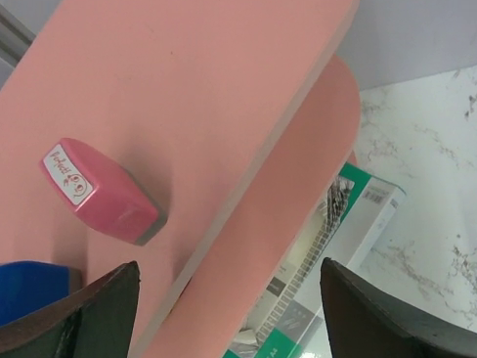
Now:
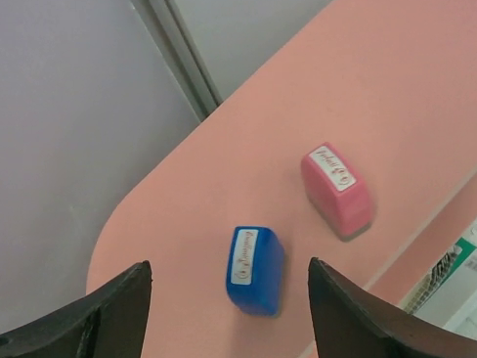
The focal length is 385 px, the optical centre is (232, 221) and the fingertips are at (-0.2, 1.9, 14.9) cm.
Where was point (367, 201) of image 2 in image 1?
[133, 200]
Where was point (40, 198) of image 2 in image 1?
out of view
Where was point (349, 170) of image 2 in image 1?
[84, 175]
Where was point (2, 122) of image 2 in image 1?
out of view
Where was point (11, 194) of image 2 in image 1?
out of view
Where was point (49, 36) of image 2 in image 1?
out of view
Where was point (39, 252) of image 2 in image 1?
out of view
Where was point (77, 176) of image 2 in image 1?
out of view
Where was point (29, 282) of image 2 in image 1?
out of view
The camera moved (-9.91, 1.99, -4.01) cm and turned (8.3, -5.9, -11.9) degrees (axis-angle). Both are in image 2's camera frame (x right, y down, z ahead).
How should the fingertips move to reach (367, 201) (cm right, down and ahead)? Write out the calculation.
Match in image 1: (133, 200)
Lens distortion: small
Corrected for the turn = (133, 200) rotated by (-8.3, 5.9, 11.9) degrees = (175, 240)
Parallax in x = 175 - 367 = -192 px
Pixels from centre = 175 - 232 = -57 px
Depth = (focal length × move right - pixels from centre × move ahead) / parallax = (385 × (-9.91) - (-57) × (-4.01)) / (-192) = (-3815.35 - 228.57) / (-192) = -4043.92 / (-192) = 21.1 cm
Right of the camera = (x - centre x) × depth / focal length = (367 - 232) × 21.1 / 385 = 7.4 cm
Down from the camera = (y - centre y) × depth / focal length = (201 - 221) × 21.1 / 385 = -1.1 cm
Offset = (right, down, depth) - fingertips = (7.4, -1.1, 21.1) - (-0.2, 1.9, 14.9) = (7.6, -3.0, 6.2) cm
Would closing now pinch that exact spot? no
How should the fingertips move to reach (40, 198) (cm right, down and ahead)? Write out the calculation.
Match in image 1: out of view, so can't triangulate
Depth ≈ 27.9 cm
Right of the camera = (x - centre x) × depth / focal length = (40 - 232) × 27.9 / 385 = -13.9 cm
Down from the camera = (y - centre y) × depth / focal length = (198 - 221) × 27.9 / 385 = -1.7 cm
Offset = (right, down, depth) - fingertips = (-13.9, -1.7, 27.9) - (-0.2, 1.9, 14.9) = (-13.7, -3.6, 13.0) cm
Would closing now pinch that exact spot? no
